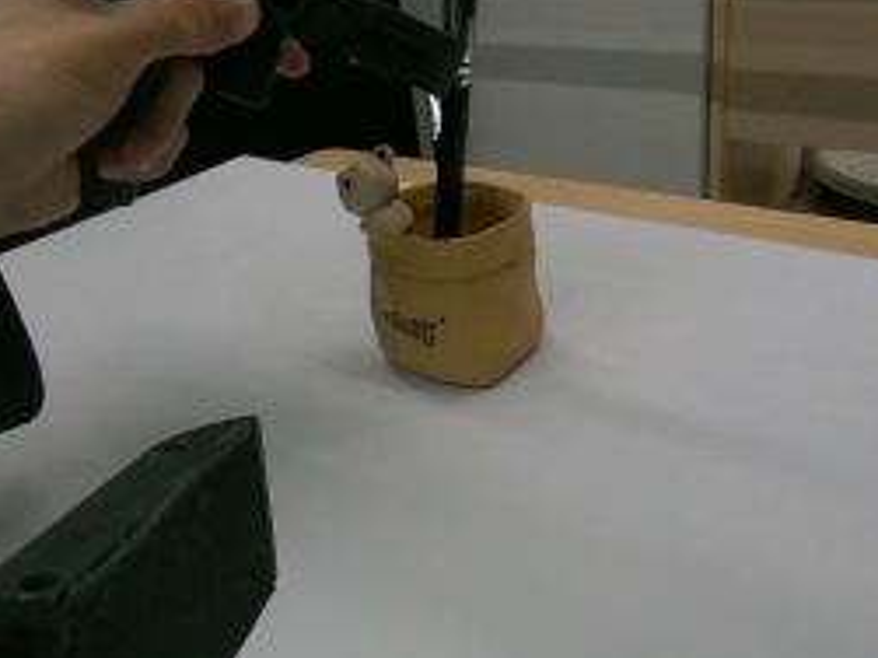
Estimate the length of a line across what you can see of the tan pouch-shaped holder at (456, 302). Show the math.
Real size: about 7.8 cm
Edge pixels: (370, 292), (538, 281)
Size in pixels = sqrt((538 - 370)^2 + (292 - 281)^2) = 168 px
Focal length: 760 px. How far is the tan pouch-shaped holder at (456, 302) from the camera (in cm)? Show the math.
Depth = focal length * real size / size in pixels = 760 * 7.8 / 168 = 35.3 cm
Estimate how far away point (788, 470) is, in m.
0.29
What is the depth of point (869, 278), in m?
0.41
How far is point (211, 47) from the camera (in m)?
0.25
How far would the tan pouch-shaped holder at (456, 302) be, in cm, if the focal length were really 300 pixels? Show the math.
Depth = focal length * real size / size in pixels = 300 * 7.8 / 168 = 13.9 cm
